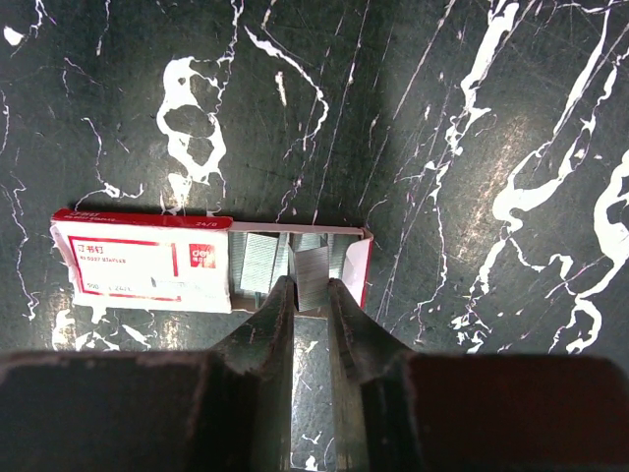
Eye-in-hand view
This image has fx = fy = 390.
Camera distance of pixel (x=543, y=46)? -> Pixel (x=543, y=46) has a depth from the camera of 126 mm.
For this image, determine the depth of pixel (x=571, y=42). -> Along the camera's viewing axis, pixel (x=571, y=42) is 126 mm out.
Compared to pixel (x=329, y=149), how much farther from the lens is pixel (x=586, y=286)? -> The distance from the camera to pixel (x=586, y=286) minus the distance to pixel (x=329, y=149) comes out to 23 mm.
At what distance from the camera does pixel (x=311, y=128) appear? -> The estimated depth of pixel (x=311, y=128) from the camera is 139 mm.
What's the camera's distance to pixel (x=460, y=276)? -> The z-distance from the camera to pixel (x=460, y=276) is 165 mm.
i need the depth for pixel (x=279, y=255) -> Seen from the camera, pixel (x=279, y=255) lies at a depth of 153 mm.
